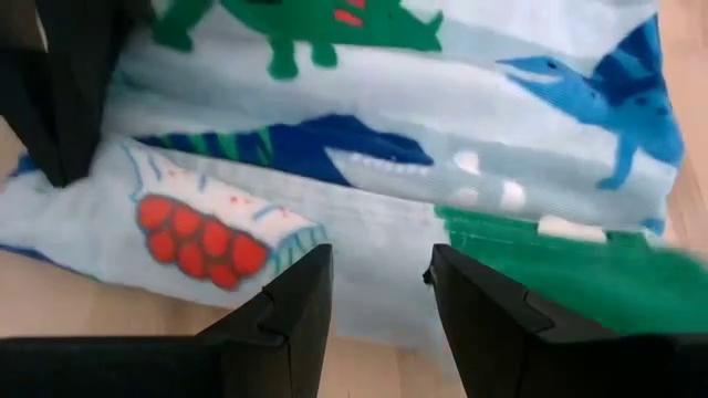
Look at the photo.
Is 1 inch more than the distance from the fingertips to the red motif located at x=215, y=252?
no
